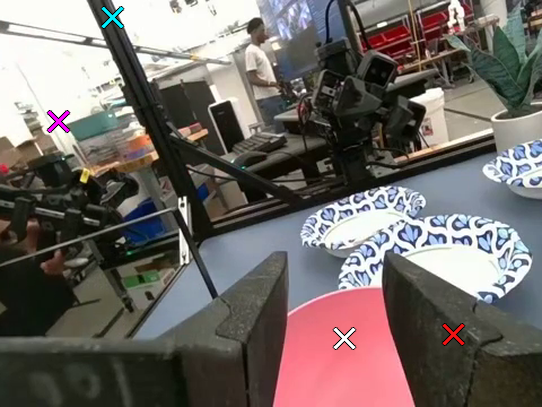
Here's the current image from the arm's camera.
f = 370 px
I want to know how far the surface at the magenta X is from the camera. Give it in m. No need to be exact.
4.03 m.
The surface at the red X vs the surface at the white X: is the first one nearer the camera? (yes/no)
Yes.
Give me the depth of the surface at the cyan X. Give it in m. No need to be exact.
0.69 m.
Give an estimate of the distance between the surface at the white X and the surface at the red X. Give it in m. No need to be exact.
0.26 m.
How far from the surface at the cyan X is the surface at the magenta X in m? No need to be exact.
3.90 m.
